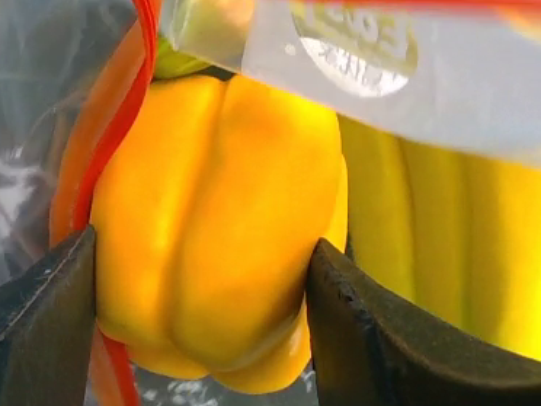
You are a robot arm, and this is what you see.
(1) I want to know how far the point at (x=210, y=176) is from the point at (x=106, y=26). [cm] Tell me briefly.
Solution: Close to 8.0 cm.
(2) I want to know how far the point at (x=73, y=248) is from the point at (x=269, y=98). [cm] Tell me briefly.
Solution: Close to 5.8 cm.
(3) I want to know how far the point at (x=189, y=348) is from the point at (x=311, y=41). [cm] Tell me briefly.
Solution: Close to 7.9 cm.
